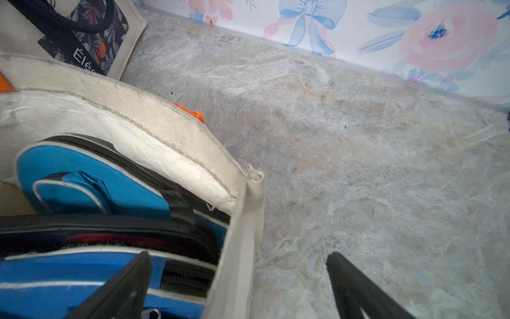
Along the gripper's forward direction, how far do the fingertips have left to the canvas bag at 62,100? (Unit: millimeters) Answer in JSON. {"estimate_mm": 114}
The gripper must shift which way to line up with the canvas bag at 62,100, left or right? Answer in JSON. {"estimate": "left"}
